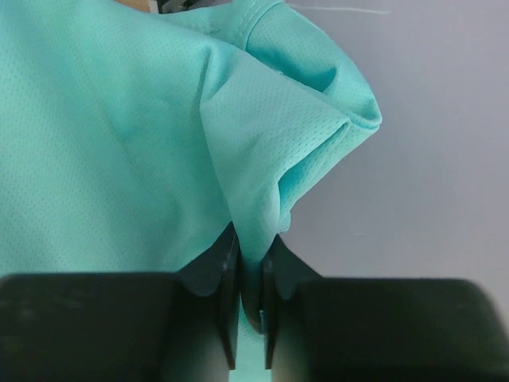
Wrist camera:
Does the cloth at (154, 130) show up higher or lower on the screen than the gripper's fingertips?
The cloth at (154, 130) is higher in the photo.

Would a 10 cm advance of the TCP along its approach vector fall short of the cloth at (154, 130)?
nope

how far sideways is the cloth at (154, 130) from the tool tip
Just about 5.3 cm left.

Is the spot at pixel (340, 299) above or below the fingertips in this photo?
In the photo, the spot at pixel (340, 299) is below the fingertips.

